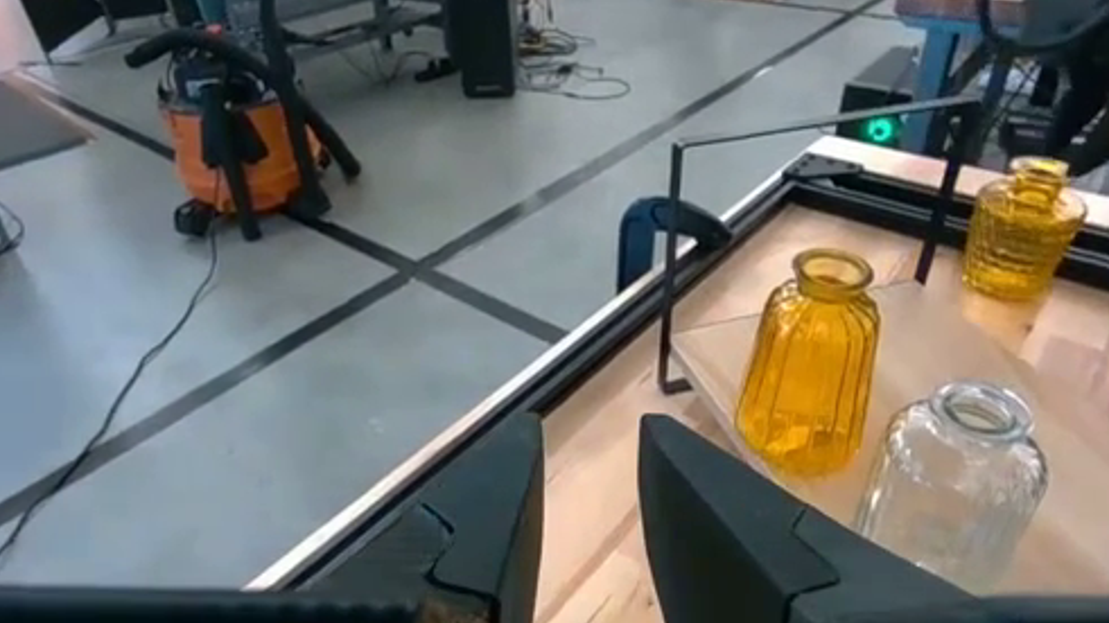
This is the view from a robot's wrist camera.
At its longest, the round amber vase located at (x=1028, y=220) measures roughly 107 millimeters.
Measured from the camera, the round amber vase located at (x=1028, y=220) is 528 millimeters away.
